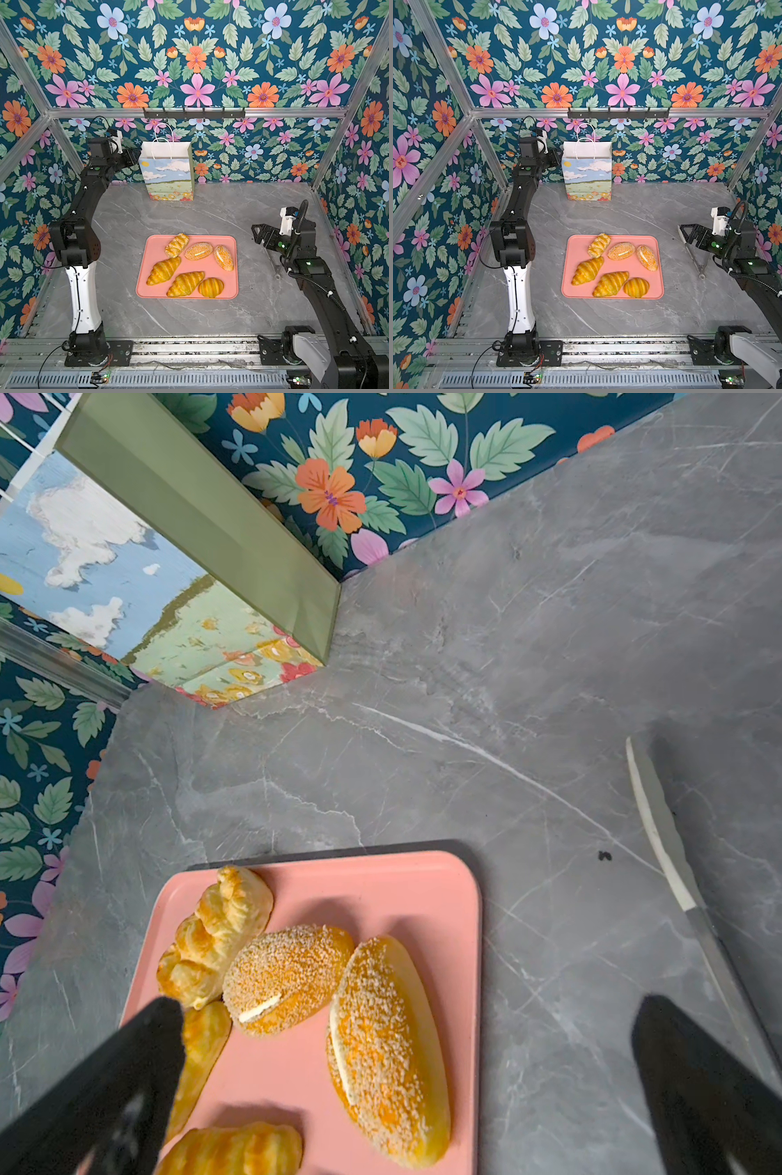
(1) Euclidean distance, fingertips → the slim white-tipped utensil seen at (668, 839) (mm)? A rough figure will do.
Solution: About 195 mm
